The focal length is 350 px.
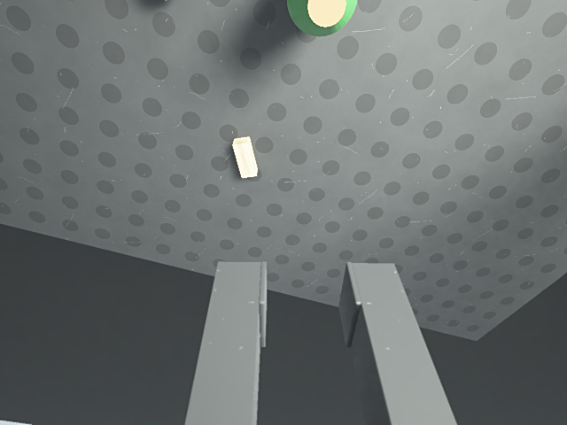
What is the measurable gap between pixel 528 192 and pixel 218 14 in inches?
21.75

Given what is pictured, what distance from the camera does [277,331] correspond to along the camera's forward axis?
243.0cm

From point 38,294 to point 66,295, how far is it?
0.173 metres

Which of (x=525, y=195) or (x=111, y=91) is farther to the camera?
(x=525, y=195)

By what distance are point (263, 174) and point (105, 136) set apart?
24.5cm

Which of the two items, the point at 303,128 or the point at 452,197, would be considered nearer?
the point at 303,128

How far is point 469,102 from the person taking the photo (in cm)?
48.2

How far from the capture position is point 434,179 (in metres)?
0.562

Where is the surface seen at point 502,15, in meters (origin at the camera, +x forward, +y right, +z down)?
(0.416, 0.264, -0.238)

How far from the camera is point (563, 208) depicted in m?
0.596

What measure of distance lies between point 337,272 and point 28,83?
0.594 m

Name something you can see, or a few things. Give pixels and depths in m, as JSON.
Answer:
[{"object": "block", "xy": [244, 157], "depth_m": 0.517}]

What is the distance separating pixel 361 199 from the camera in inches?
23.17

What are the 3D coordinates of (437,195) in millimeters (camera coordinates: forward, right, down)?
(581, 259, -29)

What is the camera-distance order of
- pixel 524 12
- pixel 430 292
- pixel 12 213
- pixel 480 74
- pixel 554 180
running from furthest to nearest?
pixel 430 292 > pixel 12 213 > pixel 554 180 > pixel 480 74 > pixel 524 12

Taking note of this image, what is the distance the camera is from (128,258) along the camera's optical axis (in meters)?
1.989

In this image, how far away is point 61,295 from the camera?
2.202 m

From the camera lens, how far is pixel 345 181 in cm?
56.6
